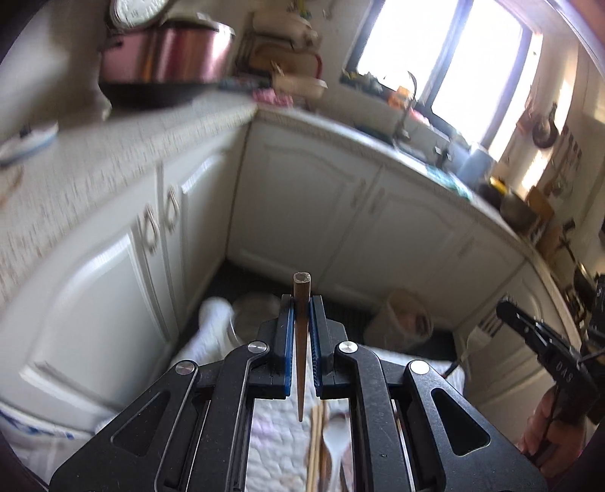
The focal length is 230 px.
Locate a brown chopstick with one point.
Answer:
(302,340)

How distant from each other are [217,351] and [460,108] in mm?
1637

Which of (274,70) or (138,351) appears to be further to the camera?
(274,70)

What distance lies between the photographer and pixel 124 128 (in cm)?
26.9

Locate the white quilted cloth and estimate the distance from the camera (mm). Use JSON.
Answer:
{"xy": [275, 446], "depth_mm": 247}

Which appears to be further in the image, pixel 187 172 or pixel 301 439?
pixel 187 172

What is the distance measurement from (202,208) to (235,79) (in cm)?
57.5

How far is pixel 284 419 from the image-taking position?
28.5 cm

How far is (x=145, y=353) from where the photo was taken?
0.451m

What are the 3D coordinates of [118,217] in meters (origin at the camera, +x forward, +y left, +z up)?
(0.266, 0.265, 0.045)

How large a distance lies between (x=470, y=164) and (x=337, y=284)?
0.968 meters

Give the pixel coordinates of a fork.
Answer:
[477, 335]

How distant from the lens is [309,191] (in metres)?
0.800

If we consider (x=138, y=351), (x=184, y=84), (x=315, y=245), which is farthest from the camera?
(x=315, y=245)

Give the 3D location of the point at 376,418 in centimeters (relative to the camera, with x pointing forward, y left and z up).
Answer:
(4.8, -2.1, -4.6)

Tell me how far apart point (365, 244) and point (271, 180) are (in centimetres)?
43.3

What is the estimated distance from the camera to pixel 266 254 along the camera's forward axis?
102.5cm

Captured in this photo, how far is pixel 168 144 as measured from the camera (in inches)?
11.63

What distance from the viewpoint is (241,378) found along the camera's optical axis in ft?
0.213

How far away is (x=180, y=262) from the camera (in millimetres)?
578
